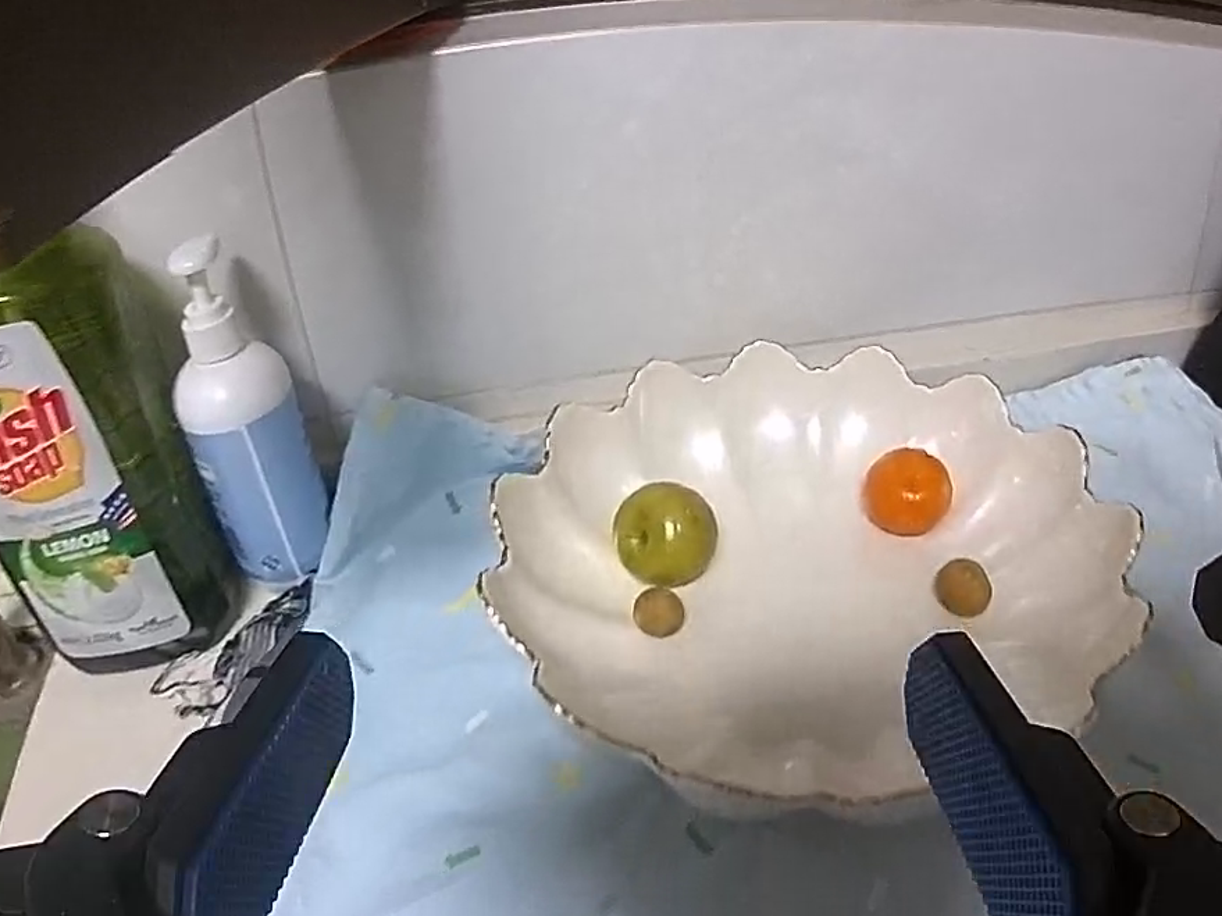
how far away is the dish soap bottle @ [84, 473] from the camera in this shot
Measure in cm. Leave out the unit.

31.1

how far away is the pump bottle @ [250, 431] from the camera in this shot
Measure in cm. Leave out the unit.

36.2

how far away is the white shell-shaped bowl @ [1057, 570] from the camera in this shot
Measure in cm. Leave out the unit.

34.8

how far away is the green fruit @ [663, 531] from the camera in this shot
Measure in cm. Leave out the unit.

37.9

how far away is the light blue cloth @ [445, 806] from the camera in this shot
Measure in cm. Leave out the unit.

30.6

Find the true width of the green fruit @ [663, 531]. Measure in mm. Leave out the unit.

47

